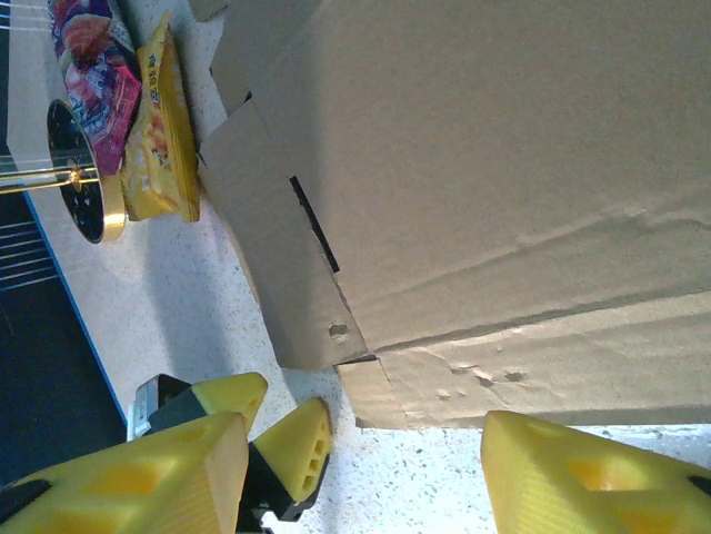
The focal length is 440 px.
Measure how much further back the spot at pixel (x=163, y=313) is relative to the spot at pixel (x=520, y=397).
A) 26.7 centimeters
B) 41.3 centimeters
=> A
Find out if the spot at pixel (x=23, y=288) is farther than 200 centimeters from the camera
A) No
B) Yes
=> A
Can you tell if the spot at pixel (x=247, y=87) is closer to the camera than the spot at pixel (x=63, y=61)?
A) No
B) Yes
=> B
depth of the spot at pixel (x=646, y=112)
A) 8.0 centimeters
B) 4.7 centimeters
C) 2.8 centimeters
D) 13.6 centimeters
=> D
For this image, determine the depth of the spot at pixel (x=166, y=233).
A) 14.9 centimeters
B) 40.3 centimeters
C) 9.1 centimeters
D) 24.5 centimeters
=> B
